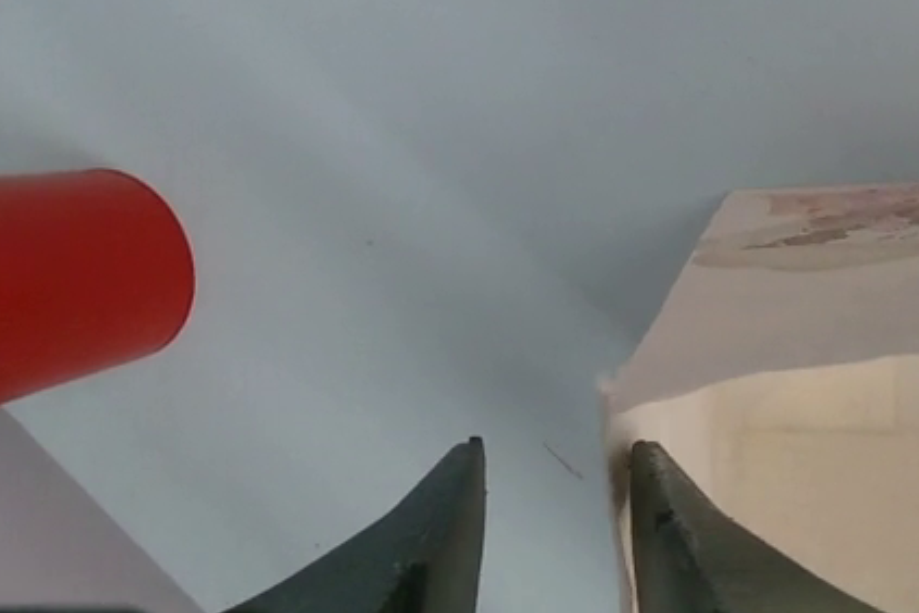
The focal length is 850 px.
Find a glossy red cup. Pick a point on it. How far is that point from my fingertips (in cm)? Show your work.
Where the fingertips would meet: at (553, 451), depth ≈ 14.9 cm
Glossy red cup: at (24, 290), depth ≈ 35.5 cm
Ahead = object depth - fingertip depth = 35.5 - 14.9 = 20.6 cm
Right of the fingertips ≈ -22.6 cm
Down from the fingertips ≈ -4.3 cm
Total distance = √(ahead² + right² + down²) = √(20.6² + (-22.6)² + (-4.3)²) = 30.9 cm
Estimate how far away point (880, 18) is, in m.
0.340
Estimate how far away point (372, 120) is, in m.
0.407
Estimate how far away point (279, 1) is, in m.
0.405
